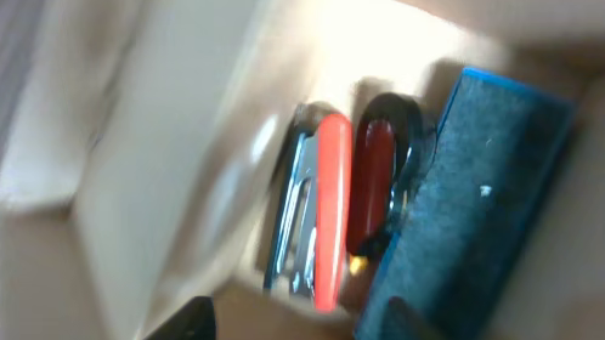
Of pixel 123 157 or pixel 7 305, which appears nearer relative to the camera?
pixel 7 305

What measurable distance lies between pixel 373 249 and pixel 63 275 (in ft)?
0.48

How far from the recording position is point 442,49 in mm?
209

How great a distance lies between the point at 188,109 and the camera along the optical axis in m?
0.15

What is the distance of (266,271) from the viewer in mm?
221

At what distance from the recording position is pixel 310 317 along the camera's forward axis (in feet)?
0.74

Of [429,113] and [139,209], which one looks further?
[429,113]

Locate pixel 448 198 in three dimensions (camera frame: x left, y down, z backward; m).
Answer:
(-0.068, 0.013, -0.185)

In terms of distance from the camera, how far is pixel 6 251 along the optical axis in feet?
0.60

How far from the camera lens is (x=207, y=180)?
13.9cm

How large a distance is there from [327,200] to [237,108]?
0.08 meters

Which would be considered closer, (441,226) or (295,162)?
(441,226)

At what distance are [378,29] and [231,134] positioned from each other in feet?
0.38

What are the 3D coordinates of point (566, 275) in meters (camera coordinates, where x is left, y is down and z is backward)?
(-0.101, 0.040, -0.150)

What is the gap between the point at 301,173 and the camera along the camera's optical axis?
20.8 cm

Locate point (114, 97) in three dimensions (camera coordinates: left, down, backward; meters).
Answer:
(0.110, -0.042, -0.228)

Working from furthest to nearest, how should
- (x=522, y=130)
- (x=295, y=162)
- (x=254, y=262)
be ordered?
1. (x=254, y=262)
2. (x=295, y=162)
3. (x=522, y=130)

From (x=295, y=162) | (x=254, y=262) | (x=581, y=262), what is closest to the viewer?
(x=581, y=262)

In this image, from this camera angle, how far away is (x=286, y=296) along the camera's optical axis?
230mm

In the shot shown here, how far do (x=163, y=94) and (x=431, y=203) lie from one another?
0.426ft

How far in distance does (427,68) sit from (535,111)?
2.23 inches

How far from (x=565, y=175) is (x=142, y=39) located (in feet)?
0.71

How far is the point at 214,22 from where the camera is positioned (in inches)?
5.68
